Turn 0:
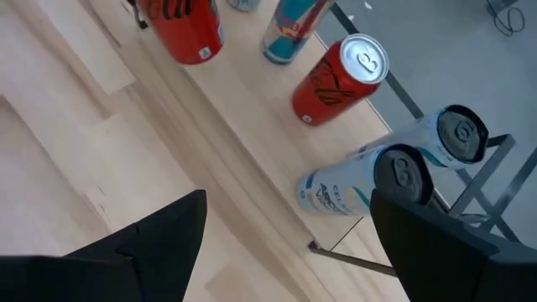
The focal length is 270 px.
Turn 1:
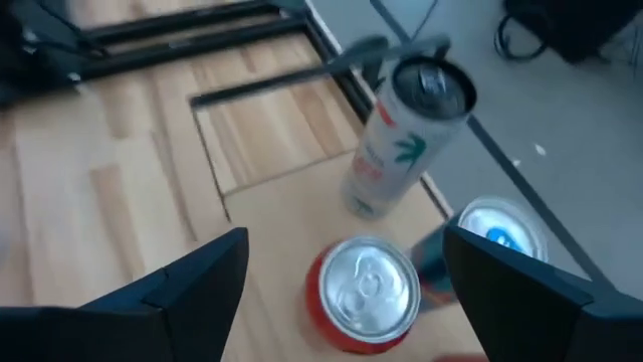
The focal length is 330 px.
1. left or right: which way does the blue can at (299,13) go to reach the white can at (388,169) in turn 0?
Right
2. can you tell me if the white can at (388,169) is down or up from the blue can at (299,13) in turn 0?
Down
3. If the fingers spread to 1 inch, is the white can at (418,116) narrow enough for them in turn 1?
No
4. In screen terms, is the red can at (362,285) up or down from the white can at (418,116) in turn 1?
Down
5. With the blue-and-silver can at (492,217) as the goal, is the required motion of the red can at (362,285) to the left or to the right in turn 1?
Right
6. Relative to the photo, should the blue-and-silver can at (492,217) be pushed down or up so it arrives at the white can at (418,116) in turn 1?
Up
